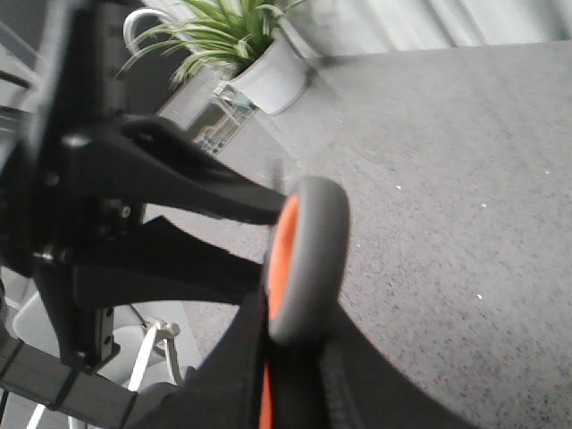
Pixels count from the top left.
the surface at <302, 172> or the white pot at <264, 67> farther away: white pot at <264, 67>
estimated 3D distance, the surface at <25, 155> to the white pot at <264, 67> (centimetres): 91.6
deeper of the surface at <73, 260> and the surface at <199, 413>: surface at <73, 260>
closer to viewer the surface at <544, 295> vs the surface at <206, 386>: surface at <206, 386>
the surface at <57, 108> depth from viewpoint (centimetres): 15.3
